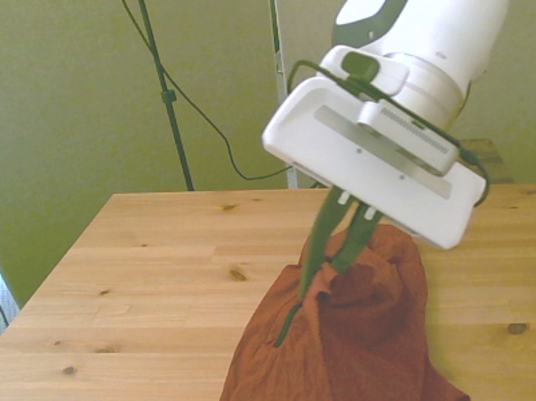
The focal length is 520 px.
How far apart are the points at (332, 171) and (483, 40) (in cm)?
18.7
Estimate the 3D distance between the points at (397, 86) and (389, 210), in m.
0.108
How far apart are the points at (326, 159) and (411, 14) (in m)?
0.153
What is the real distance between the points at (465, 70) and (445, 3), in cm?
6.1
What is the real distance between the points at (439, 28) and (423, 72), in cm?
4.4
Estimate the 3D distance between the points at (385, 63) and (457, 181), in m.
0.125
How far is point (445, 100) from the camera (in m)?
0.466
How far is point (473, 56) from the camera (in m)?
0.479
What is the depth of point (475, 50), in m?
0.476
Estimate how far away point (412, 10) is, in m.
0.473
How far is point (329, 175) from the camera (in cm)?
45.7
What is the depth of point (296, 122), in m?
0.450
